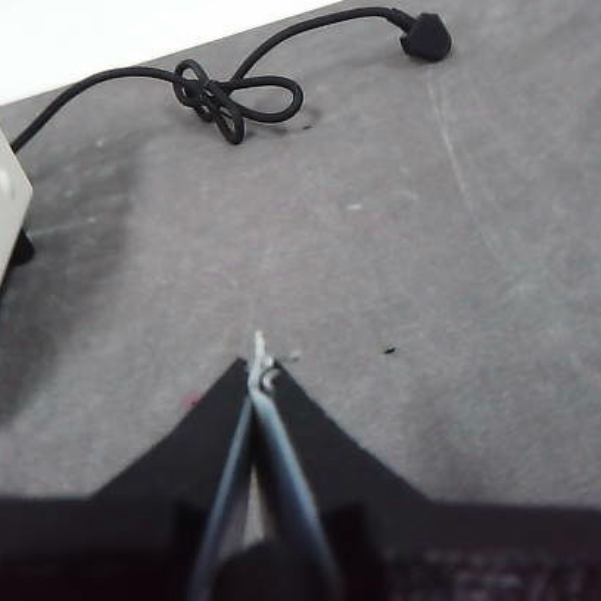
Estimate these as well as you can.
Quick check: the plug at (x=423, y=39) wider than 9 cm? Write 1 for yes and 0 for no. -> 0
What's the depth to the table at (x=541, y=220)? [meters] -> approximately 0.333 m
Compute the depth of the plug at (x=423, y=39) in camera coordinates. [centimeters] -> approximately 51.1 cm
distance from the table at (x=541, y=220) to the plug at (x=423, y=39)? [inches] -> approximately 9.1 in
